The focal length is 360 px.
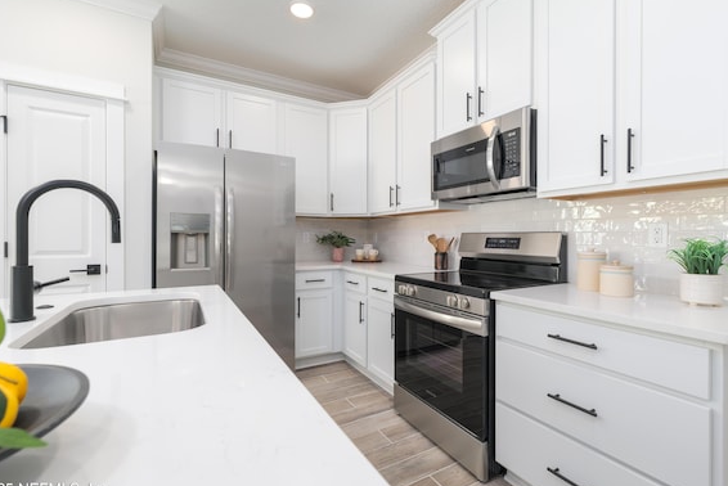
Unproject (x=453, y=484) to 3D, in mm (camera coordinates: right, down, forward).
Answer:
(423, 1131, 1703)

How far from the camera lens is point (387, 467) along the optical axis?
1.84m

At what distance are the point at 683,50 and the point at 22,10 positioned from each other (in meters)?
3.47

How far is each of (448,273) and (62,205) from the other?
2534mm

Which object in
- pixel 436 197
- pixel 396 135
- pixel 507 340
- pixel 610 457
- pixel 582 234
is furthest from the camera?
pixel 396 135

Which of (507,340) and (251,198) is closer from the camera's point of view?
(507,340)

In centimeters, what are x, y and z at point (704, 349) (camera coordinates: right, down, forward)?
(98, 31, 101)

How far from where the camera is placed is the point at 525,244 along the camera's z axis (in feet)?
7.05

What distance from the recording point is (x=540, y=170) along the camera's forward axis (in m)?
1.80

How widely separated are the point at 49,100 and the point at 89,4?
27.8 inches

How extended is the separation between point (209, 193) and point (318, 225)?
139 centimetres

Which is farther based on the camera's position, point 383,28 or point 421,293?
point 383,28

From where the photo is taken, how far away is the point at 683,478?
3.46ft

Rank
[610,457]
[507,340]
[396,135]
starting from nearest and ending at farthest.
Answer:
[610,457]
[507,340]
[396,135]

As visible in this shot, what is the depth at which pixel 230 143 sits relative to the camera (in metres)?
3.12

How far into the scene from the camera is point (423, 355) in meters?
2.09

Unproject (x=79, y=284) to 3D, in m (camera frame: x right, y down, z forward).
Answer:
(-1.84, 0.27, 2.44)

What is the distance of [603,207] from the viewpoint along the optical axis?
71.1 inches

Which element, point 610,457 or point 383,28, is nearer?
point 610,457

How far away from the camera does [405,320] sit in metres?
2.24

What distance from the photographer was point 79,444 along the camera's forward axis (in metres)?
0.45

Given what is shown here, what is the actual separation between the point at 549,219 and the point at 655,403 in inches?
46.4

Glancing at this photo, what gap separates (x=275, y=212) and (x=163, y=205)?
2.46ft
